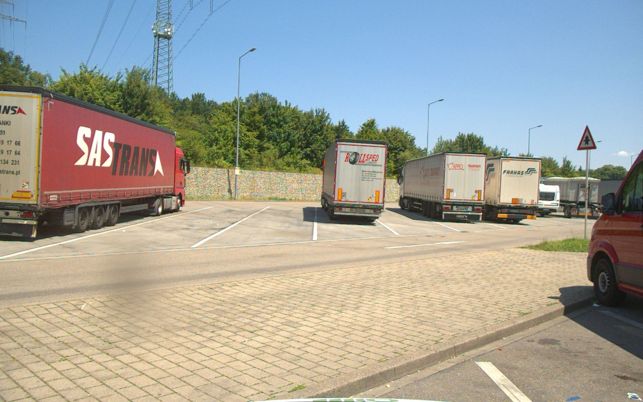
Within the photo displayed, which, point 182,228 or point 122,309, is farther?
point 182,228

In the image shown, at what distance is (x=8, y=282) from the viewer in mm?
8805

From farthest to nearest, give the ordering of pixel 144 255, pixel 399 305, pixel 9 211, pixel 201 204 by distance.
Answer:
1. pixel 201 204
2. pixel 9 211
3. pixel 144 255
4. pixel 399 305

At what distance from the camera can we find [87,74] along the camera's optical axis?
4215 cm

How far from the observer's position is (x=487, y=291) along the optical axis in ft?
27.5

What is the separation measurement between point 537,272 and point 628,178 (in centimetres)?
333

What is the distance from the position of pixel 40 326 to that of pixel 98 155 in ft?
45.7

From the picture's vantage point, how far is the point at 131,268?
429 inches

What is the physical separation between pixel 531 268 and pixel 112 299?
8079 millimetres

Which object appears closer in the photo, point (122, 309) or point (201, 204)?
point (122, 309)

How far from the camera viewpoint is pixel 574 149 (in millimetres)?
19499

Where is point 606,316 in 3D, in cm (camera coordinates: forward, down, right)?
(726, 152, 376)

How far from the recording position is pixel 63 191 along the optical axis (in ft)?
52.2

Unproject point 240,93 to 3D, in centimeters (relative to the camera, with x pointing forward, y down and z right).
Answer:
(4795, -881, -767)

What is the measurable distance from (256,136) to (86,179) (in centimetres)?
3628

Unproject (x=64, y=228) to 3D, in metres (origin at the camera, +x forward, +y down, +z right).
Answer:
(16.91, 0.92, -8.19)

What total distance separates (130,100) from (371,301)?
4187 cm

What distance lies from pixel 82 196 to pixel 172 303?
12.0 m

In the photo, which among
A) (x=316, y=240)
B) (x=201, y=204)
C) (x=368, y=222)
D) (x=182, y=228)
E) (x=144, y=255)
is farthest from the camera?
(x=201, y=204)

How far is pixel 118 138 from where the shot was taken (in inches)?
792

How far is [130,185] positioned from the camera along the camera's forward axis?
21.6 metres

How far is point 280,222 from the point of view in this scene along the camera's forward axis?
25.4m

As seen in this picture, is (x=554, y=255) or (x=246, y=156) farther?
(x=246, y=156)
